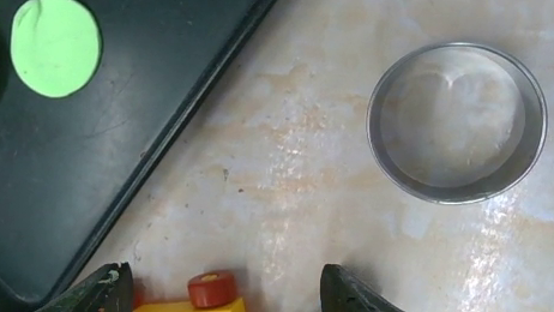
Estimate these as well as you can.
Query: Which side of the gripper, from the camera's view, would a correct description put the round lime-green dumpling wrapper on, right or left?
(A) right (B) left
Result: B
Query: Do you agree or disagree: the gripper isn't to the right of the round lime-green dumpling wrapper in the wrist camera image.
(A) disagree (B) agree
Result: A
